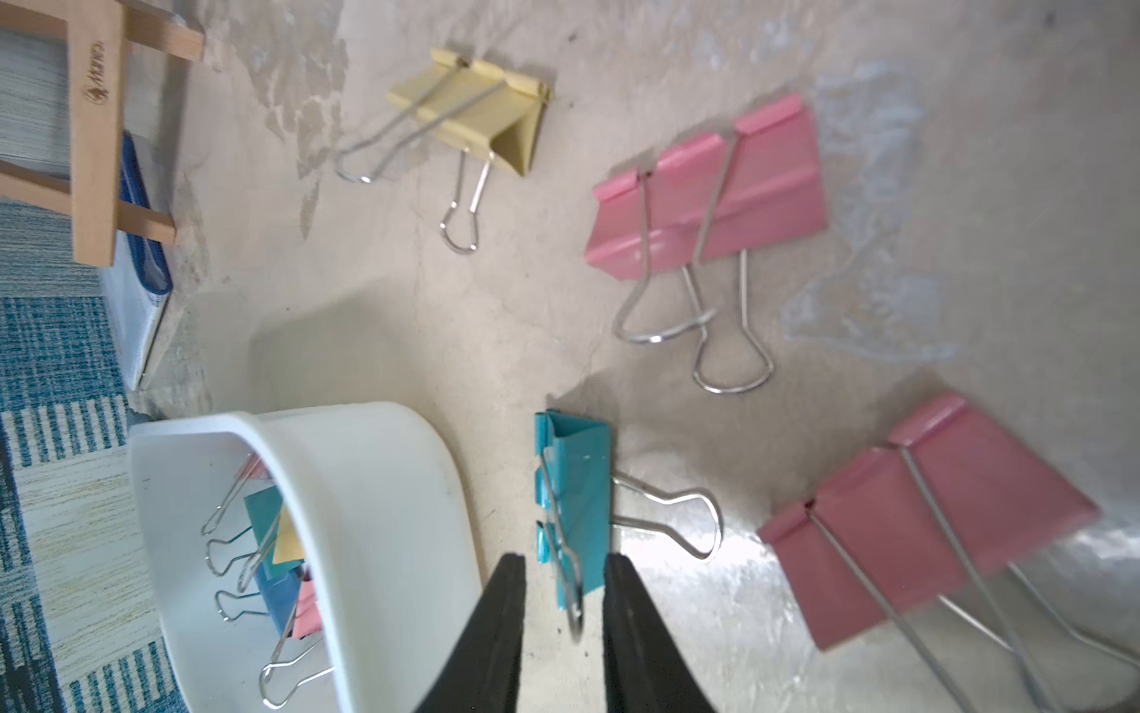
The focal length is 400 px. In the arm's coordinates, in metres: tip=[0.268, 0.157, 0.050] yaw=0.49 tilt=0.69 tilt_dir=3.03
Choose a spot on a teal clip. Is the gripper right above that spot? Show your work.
Teal clip: pixel (577, 494)
Where the gripper would land: (635, 512)
Offset right in the picture ≈ -0.010 m
Offset up in the picture ≈ 0.010 m
Picture right, in the arm's axes = (cos(yaw), sin(yaw)) = (cos(0.49), sin(0.49)) = (0.882, 0.471)
Picture up, in the arm's axes = (-sin(yaw), cos(yaw)) = (-0.471, 0.882)
Move = offset right × picture right + offset up × picture up = -0.010 × (0.882, 0.471) + 0.010 × (-0.471, 0.882) = (-0.014, 0.004) m
Target = tip + move = (0.268, 0.157) + (-0.014, 0.004) = (0.254, 0.161) m
Distance to move = √((-0.014)² + 0.004²) = 0.015 m
Lined up (within 0.02 m)? 0.015 < 0.02, so yes
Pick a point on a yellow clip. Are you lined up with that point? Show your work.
Yellow clip: pixel (476, 111)
Where the gripper would land: (635, 512)
Offset right in the picture ≈ -0.044 m
Offset up in the picture ≈ 0.115 m
Picture right, in the arm's axes = (cos(yaw), sin(yaw)) = (cos(0.49), sin(0.49)) = (0.882, 0.471)
Picture up, in the arm's axes = (-sin(yaw), cos(yaw)) = (-0.471, 0.882)
Move = offset right × picture right + offset up × picture up = -0.044 × (0.882, 0.471) + 0.115 × (-0.471, 0.882) = (-0.093, 0.081) m
Target = tip + move = (0.268, 0.157) + (-0.093, 0.081) = (0.175, 0.238) m
Distance to move = √((-0.093)² + 0.081²) = 0.123 m
Lined up (within 0.02 m)? 0.123 ≥ 0.02, so no
